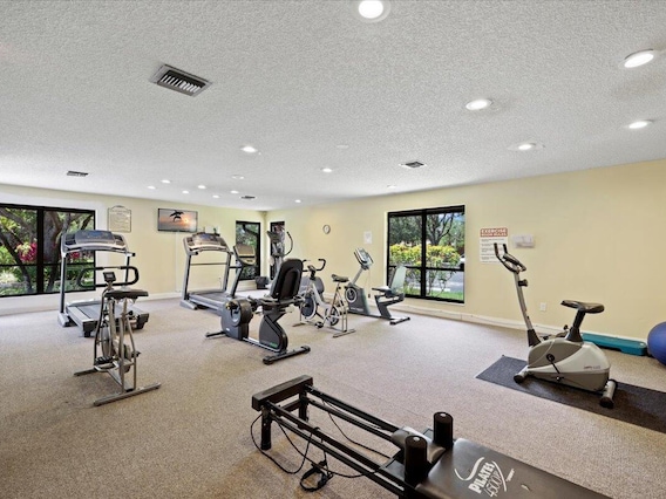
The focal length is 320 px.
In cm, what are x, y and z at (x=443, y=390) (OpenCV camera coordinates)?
(105, 133, 299)

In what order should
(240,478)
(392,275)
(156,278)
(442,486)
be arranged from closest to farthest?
1. (442,486)
2. (240,478)
3. (392,275)
4. (156,278)

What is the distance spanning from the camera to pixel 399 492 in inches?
57.4

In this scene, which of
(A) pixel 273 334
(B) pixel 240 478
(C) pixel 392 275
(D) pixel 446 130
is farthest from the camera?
(C) pixel 392 275

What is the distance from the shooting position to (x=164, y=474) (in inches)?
77.2

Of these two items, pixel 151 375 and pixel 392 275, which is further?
pixel 392 275

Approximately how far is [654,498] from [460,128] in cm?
294

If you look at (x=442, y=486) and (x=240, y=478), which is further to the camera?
(x=240, y=478)

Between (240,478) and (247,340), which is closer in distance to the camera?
(240,478)

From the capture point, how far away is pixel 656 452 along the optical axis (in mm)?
2045

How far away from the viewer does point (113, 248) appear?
5650 millimetres

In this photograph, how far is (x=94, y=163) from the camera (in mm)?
4655

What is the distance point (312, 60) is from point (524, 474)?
2.51 m

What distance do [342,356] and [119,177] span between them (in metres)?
4.76

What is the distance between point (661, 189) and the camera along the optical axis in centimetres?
394

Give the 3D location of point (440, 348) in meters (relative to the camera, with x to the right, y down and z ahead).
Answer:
(1.44, 1.32, 4.24)

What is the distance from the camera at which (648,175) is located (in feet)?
13.2

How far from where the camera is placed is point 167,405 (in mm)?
2791

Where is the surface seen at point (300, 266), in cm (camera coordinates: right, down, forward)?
(-39, 21, 410)

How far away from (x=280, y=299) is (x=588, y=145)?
3969mm

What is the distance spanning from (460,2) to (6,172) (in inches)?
273

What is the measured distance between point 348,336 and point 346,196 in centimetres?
351

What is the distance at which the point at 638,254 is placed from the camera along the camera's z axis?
4105mm
